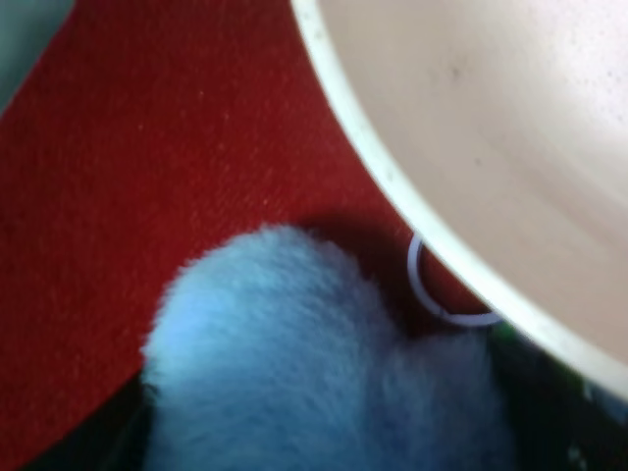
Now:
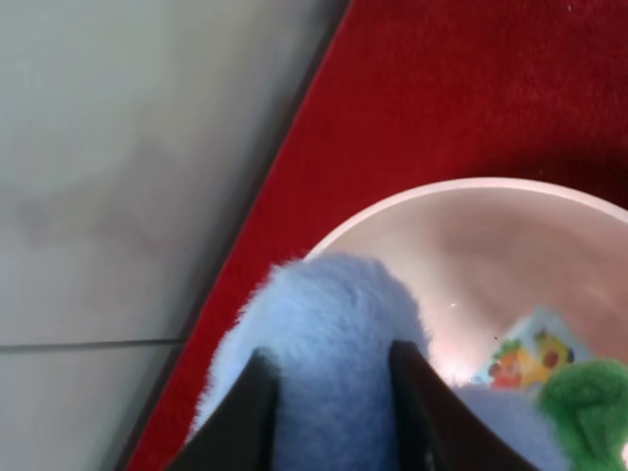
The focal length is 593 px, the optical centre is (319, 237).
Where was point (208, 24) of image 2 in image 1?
out of view
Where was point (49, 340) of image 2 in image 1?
out of view
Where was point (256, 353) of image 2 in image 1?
on the gripper
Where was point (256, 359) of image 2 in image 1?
on the gripper
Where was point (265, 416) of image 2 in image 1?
on the gripper
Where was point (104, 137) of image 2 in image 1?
out of view
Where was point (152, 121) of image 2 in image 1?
out of view
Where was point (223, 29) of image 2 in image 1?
out of view
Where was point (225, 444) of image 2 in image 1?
on the gripper
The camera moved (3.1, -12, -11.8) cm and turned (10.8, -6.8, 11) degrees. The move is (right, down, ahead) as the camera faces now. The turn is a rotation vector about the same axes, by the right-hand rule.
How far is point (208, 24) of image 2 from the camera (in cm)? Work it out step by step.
Same point in image 1: out of view, so can't triangulate
Depth by eye: about 30.0 cm
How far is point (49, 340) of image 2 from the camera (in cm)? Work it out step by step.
Same point in image 1: out of view, so can't triangulate
Depth by eye: about 30.0 cm
